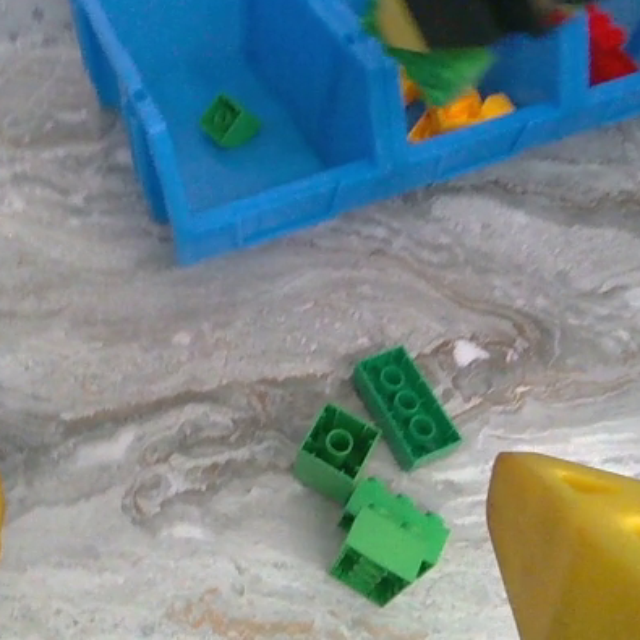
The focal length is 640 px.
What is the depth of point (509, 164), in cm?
49.8
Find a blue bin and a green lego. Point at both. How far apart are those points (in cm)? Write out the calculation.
Blue bin: pixel (245, 12), depth: about 53.3 cm
Green lego: pixel (334, 452), depth: about 31.8 cm
Difference in the image plane: about 30.5 cm
Depth difference = 53.3 - 31.8 = 21.5 cm
Total distance = sqrt(difference in the image plane^2 + depth difference^2) = sqrt(30.5^2 + 21.5^2) = 37.3 cm
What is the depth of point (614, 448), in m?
0.360
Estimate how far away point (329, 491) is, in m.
0.333
